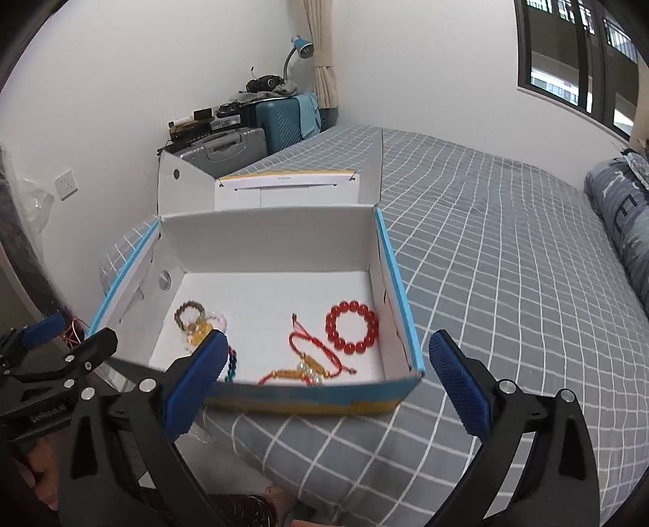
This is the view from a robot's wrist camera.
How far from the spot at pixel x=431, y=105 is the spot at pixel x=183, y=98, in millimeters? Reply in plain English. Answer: Straight line: 1153 mm.
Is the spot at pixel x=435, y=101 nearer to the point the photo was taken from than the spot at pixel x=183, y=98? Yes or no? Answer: no
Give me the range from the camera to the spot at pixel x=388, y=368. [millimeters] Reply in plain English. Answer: Its depth is about 247 mm.
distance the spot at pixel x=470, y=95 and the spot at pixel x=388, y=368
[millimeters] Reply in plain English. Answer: Roughly 1225 mm in a straight line.
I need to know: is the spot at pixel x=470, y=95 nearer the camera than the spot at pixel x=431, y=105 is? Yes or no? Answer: yes
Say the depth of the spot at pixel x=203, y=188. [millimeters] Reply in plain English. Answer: Estimated at 477 mm.
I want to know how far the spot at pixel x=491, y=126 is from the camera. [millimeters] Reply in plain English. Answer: I'd say 865 mm.
